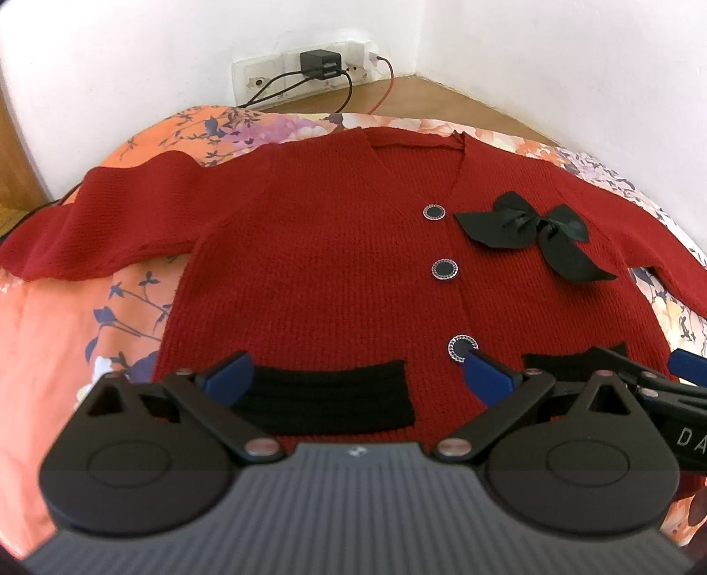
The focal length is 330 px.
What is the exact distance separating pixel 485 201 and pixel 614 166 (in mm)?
330

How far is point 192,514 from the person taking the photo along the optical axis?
0.126 feet

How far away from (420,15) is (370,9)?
143mm

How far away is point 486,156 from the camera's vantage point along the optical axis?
14.78 inches

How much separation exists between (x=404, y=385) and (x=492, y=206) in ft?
0.73

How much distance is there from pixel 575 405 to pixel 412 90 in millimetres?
649

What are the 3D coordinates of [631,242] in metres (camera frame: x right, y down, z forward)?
(0.334, -0.039, 0.290)

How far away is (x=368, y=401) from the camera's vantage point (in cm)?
18.2

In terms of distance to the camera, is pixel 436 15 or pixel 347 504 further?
pixel 436 15

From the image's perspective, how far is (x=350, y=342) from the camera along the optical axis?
0.687 feet

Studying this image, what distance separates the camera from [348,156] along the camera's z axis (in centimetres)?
35.2

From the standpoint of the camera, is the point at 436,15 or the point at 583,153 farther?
the point at 436,15

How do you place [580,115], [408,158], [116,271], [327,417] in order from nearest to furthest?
[327,417]
[116,271]
[408,158]
[580,115]

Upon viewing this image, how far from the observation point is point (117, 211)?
10.43 inches

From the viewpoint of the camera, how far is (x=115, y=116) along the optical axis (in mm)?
327

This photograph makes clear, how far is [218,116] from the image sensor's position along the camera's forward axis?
15.05 inches

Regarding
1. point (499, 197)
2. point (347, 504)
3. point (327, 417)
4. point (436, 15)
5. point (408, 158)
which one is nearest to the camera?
point (347, 504)

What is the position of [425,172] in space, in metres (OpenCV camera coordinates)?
(0.079, -0.114, 0.350)

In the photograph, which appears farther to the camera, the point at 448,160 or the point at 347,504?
the point at 448,160

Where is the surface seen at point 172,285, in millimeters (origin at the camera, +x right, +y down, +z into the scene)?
(-154, 9, 247)

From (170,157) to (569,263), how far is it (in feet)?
1.38

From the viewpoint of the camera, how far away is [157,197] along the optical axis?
0.28 metres

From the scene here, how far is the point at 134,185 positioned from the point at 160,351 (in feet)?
0.66
